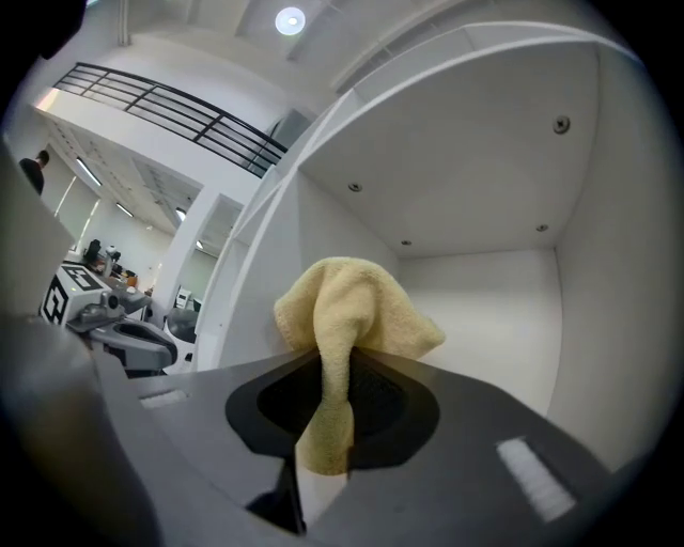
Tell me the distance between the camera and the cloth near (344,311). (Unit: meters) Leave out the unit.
0.099
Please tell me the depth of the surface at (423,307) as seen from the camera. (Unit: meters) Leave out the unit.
0.238
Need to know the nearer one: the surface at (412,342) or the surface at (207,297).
surface at (412,342)
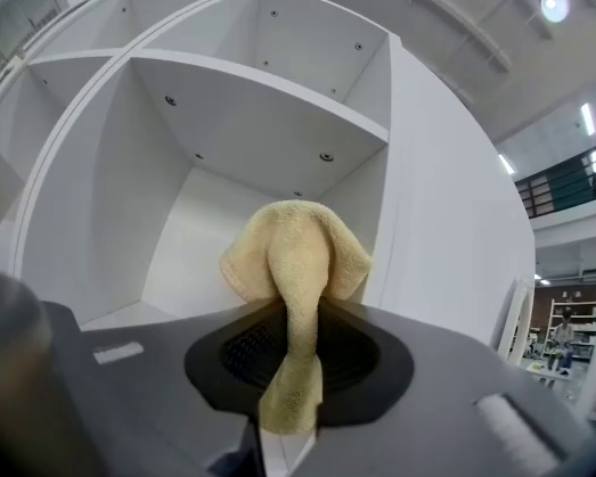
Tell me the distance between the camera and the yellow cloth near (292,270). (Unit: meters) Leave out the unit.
0.105
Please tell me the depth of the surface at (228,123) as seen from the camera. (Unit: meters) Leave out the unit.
0.154
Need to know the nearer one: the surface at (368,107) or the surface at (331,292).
surface at (331,292)
